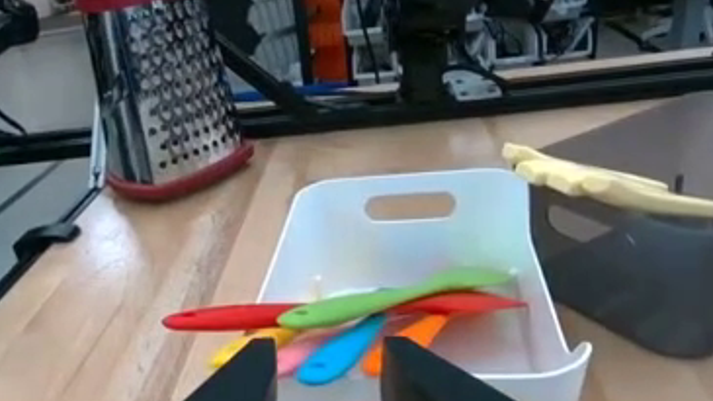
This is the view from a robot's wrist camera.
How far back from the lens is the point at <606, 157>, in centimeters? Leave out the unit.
45.3
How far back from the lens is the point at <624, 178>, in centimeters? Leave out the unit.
37.4
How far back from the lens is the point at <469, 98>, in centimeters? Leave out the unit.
75.3
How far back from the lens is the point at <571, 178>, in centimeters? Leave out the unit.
34.9
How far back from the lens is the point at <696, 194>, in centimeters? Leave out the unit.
50.0
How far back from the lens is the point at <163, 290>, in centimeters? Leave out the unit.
45.7
